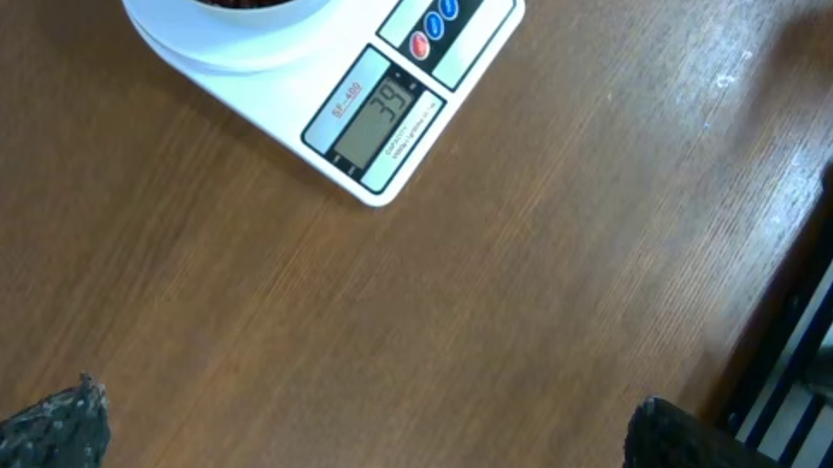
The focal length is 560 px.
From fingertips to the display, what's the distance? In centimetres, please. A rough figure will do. about 24 cm
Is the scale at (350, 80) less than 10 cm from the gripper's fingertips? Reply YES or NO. NO
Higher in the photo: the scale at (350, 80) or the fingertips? the scale at (350, 80)
